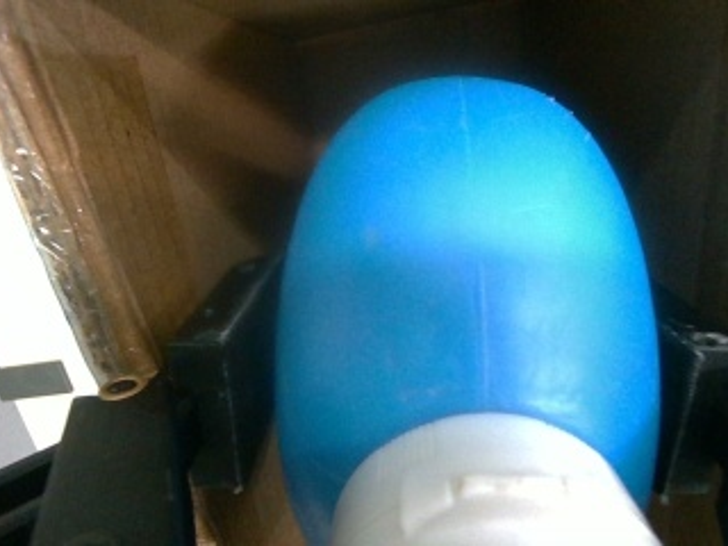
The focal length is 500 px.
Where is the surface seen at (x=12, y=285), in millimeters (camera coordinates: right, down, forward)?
(-187, 7, 269)

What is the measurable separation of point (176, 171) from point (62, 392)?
0.859ft

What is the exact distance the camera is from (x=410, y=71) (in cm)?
20.2

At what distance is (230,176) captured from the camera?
11.4cm

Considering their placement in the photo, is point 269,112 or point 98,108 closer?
point 98,108

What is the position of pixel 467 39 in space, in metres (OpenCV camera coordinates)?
(0.042, -0.093, 0.196)

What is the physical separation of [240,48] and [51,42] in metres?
0.074

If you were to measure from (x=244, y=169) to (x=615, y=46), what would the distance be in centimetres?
9.4

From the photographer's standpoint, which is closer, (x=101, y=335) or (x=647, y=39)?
(x=101, y=335)

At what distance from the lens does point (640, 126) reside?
105mm

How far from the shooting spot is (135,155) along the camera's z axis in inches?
2.99

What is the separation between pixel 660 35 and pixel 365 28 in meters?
0.128

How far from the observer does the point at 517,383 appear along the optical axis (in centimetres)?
6.4

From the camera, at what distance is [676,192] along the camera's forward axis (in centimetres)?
8.9

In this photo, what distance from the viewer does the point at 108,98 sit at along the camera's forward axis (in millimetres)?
70

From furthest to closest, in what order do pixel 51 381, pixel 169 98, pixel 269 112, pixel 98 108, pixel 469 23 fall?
pixel 51 381, pixel 469 23, pixel 269 112, pixel 169 98, pixel 98 108

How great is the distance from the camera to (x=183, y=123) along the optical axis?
3.64 inches

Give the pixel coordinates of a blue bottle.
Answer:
(465, 283)
